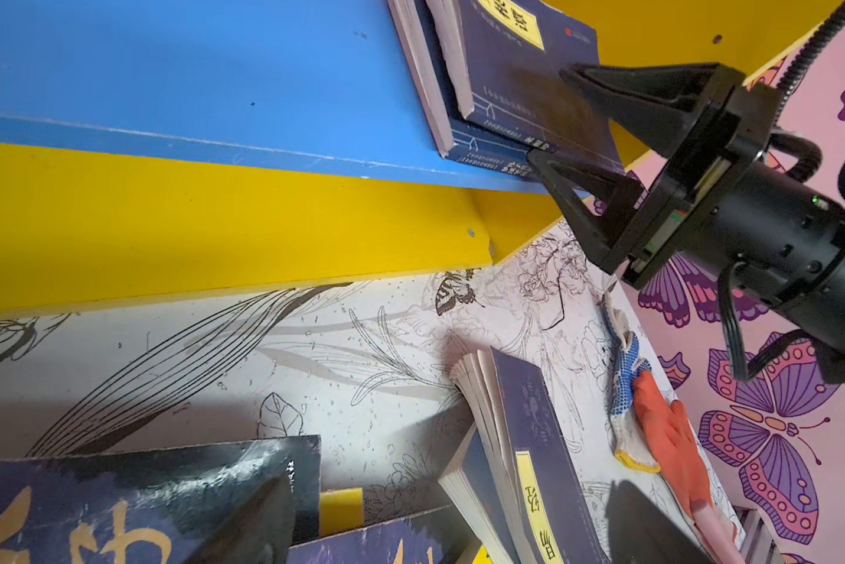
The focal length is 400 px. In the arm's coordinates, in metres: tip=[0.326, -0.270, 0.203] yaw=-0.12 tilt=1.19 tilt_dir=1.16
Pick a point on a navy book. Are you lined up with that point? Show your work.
Navy book: at (43, 544)
Spot straight below the gripper: (241, 553)
Error right in the picture ≈ -0.080 m
Error up in the picture ≈ -0.003 m
Picture right, in the arm's axes = (cos(yaw), sin(yaw)) = (cos(-0.12), sin(-0.12)) = (0.993, -0.120)
Picture up, in the arm's axes = (-sin(yaw), cos(yaw)) = (0.120, 0.993)
Move = error right × picture right + error up × picture up = -0.080 × (0.993, -0.120) + (-0.003) × (0.120, 0.993) = (-0.080, 0.007) m
Target = tip + move = (0.326, -0.270) + (-0.080, 0.007) = (0.246, -0.263) m
Length of the move = √((-0.080)² + 0.007²) = 0.080 m
Lined up (within 0.02 m)? 0.080 ≥ 0.02, so no
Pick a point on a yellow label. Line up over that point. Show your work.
Yellow label: at (512, 16)
Spot straight below the gripper: (241, 553)
Error right in the picture ≈ 0.051 m
Error up in the picture ≈ 0.292 m
Picture right, in the arm's axes = (cos(yaw), sin(yaw)) = (cos(-0.12), sin(-0.12)) = (0.993, -0.120)
Picture up, in the arm's axes = (-sin(yaw), cos(yaw)) = (0.120, 0.993)
Move = error right × picture right + error up × picture up = 0.051 × (0.993, -0.120) + 0.292 × (0.120, 0.993) = (0.086, 0.284) m
Target = tip + move = (0.326, -0.270) + (0.086, 0.284) = (0.412, 0.014) m
Length of the move = √(0.086² + 0.284²) = 0.297 m
Lined up before moving (within 0.02 m)? 0.297 ≥ 0.02, so no
